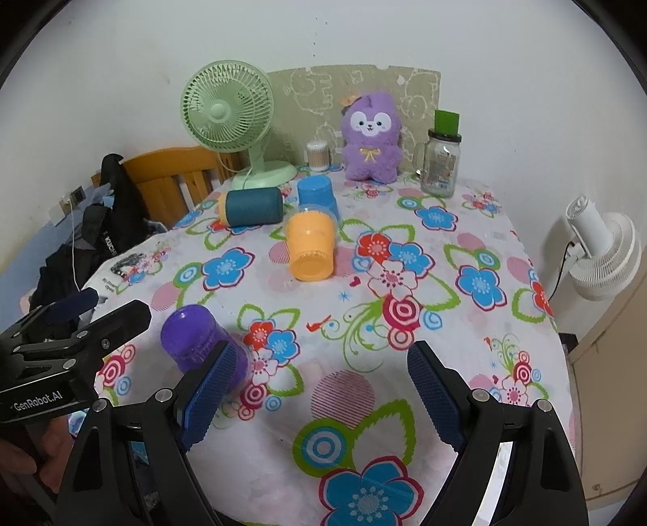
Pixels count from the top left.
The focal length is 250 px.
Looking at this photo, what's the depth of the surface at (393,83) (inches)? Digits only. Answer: 17.3
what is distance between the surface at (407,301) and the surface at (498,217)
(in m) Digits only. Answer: 0.332
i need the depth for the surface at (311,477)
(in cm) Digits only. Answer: 15.7
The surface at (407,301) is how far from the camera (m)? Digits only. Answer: 0.283
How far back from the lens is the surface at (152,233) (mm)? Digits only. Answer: 880
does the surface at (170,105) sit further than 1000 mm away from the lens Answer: no
